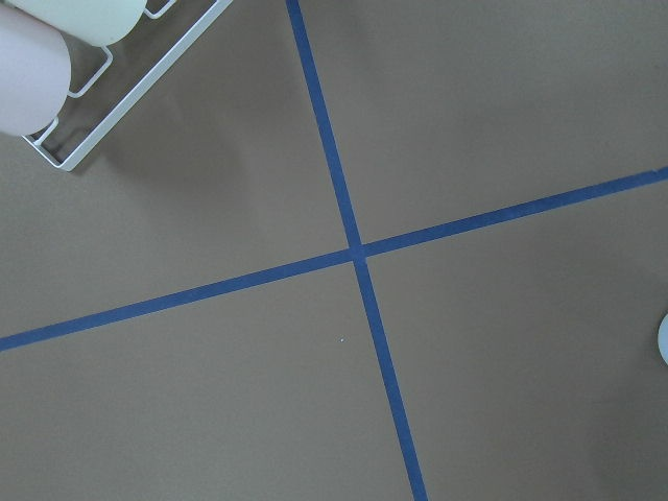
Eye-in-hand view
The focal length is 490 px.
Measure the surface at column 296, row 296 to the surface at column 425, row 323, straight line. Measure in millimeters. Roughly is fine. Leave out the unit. 101
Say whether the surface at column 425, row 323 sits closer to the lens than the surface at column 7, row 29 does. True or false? false
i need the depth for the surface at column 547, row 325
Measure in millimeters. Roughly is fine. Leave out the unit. 369
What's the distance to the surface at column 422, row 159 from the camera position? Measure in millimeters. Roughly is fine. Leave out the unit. 376
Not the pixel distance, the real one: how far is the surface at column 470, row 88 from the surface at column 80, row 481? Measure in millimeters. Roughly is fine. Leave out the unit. 434
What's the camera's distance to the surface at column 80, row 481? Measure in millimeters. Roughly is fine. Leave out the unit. 381
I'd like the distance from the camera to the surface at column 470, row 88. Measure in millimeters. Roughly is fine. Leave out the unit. 376
